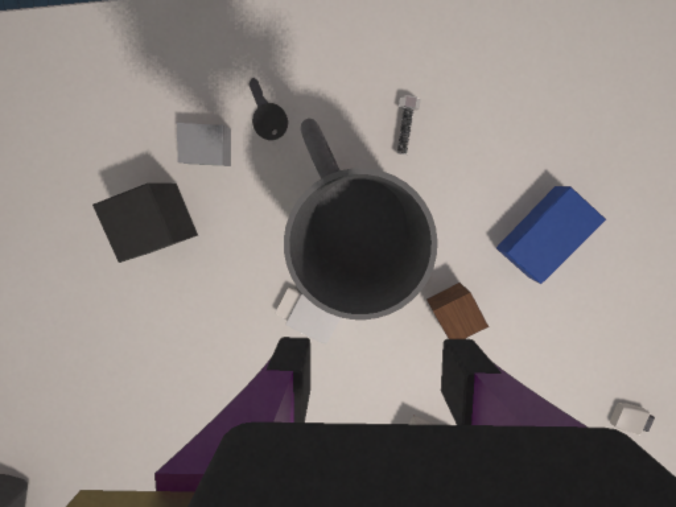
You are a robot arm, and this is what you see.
Query: How far off are the gripper fingertips from the mug, in mm?
Result: Looks like 175 millimetres.
Query: does the gripper need to shift right to line up with the block at pixel column 551, row 233
(Y/N)
Result: Y.
Query: how much further forward from the gripper tips to the bolt
Answer in mm.
Result: 167 millimetres more.
Query: What left-right and up-down translation of the end effector aligns it with the bolt, leaving depth alone, in mm?
Result: 33 millimetres right and 102 millimetres up, roughly.
